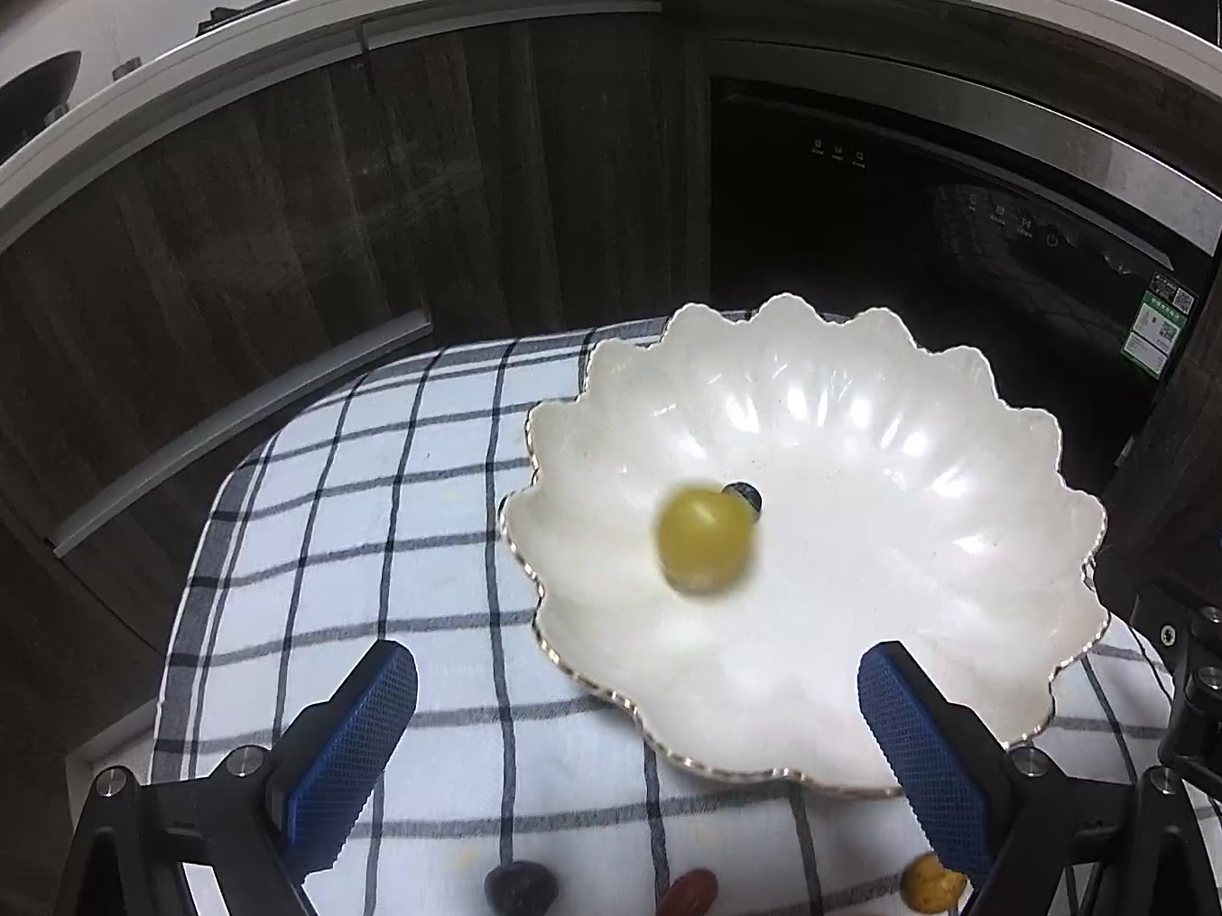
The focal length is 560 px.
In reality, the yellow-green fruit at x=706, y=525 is 44 mm wide.
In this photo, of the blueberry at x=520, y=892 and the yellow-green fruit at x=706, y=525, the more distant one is the yellow-green fruit.
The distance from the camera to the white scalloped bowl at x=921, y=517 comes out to 287 mm.
